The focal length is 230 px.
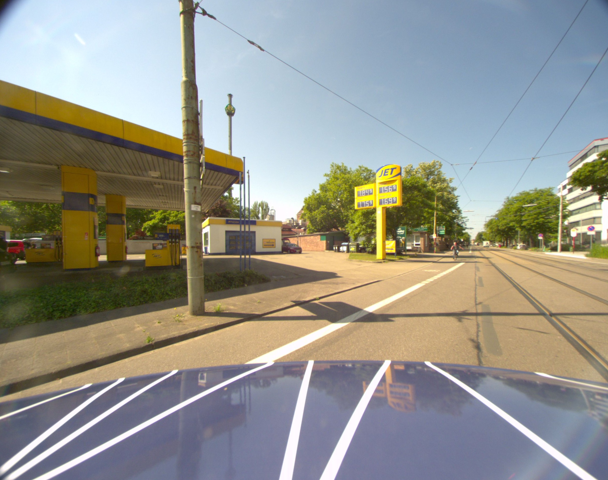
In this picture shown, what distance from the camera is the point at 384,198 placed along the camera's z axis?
18858 mm

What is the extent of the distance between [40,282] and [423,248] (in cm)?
3972

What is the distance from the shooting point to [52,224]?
3601 centimetres

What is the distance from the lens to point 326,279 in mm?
10703

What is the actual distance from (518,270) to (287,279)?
13849 mm

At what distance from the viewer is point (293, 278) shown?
1076 cm

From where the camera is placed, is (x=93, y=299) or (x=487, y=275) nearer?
(x=93, y=299)

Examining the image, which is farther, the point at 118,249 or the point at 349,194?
the point at 349,194

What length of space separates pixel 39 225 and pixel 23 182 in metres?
34.3

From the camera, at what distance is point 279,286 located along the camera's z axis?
8.72 m

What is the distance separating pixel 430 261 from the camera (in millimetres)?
20186

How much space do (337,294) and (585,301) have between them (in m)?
7.21

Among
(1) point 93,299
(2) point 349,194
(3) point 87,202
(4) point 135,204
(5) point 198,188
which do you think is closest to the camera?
(5) point 198,188

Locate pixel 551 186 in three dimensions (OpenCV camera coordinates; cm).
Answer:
(5301, -1138, 4702)

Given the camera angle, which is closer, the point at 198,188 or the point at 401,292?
the point at 198,188

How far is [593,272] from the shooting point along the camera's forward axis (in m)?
12.0

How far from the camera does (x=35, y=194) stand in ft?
51.1

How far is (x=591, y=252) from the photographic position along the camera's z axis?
73.5 ft

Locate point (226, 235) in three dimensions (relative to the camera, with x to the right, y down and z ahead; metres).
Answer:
(-9.42, -0.51, 28.11)

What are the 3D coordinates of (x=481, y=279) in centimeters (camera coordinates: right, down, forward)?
(827, 184, 1022)

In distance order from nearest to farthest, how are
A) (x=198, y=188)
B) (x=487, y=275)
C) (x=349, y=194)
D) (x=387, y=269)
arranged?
(x=198, y=188) → (x=487, y=275) → (x=387, y=269) → (x=349, y=194)

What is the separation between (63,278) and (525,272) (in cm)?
2278

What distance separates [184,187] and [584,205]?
81.6m
